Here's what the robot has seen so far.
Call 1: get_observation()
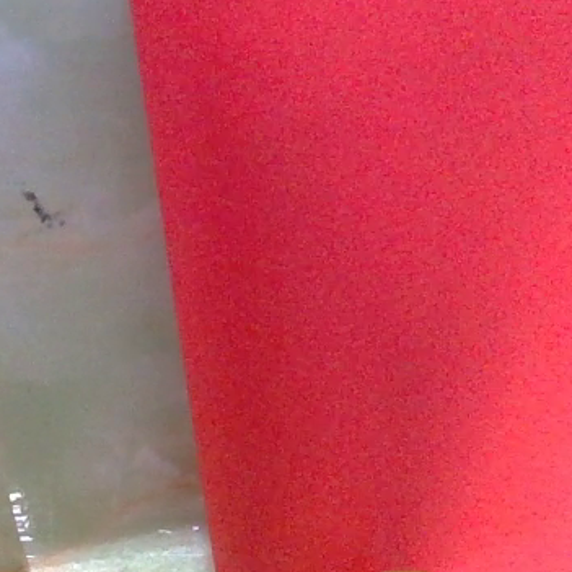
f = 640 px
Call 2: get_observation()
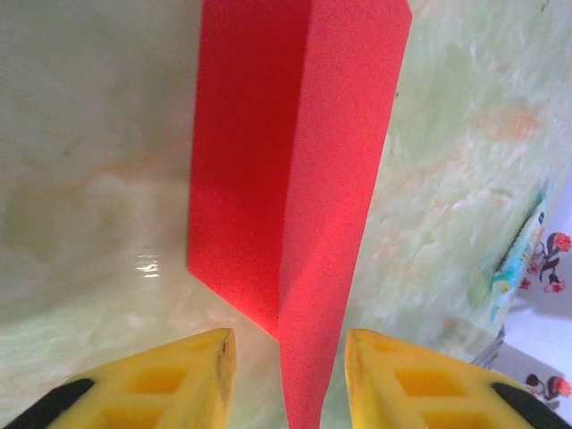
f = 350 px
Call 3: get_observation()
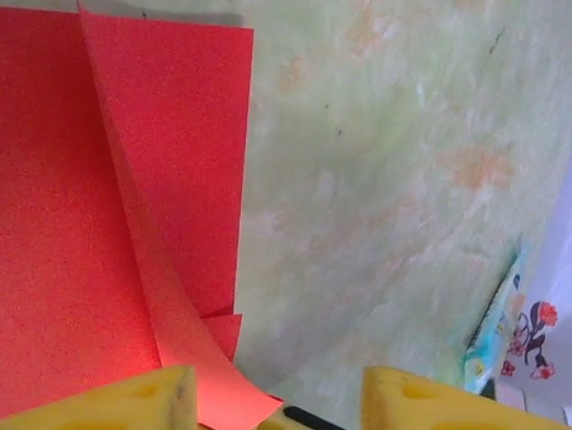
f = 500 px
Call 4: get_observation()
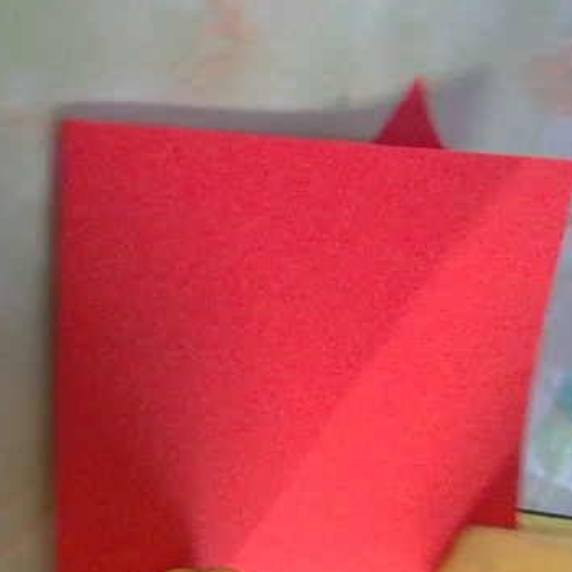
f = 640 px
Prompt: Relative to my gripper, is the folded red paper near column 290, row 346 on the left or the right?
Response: right

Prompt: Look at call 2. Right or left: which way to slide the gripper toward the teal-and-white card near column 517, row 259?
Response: right

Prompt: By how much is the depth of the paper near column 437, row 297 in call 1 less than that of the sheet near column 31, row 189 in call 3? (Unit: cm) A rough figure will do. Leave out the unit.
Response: 4

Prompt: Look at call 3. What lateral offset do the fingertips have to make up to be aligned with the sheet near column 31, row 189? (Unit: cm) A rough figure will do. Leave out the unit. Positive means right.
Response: -6

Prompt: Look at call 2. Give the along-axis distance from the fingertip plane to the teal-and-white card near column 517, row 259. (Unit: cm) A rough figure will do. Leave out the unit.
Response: 27

